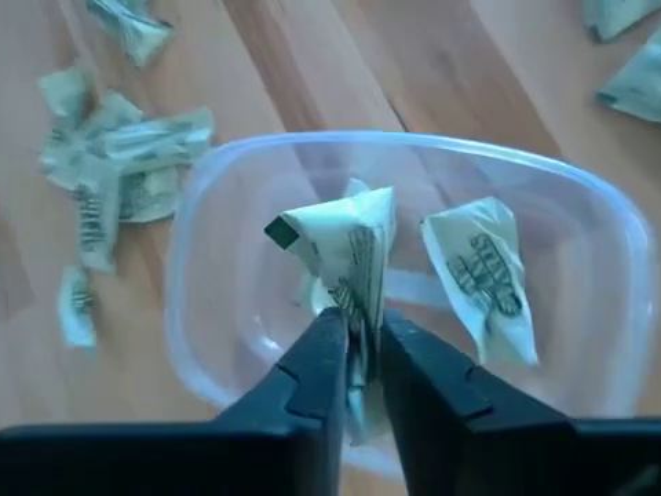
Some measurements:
Input: To push the white packet located at 471,236 off the nearer of the photo's left and right edges, which side of it do I poke, right or left?
Output: left
Input: If this photo were cropped to just its left half, would most of the white packet located at 471,236 survive the crop?
Output: no
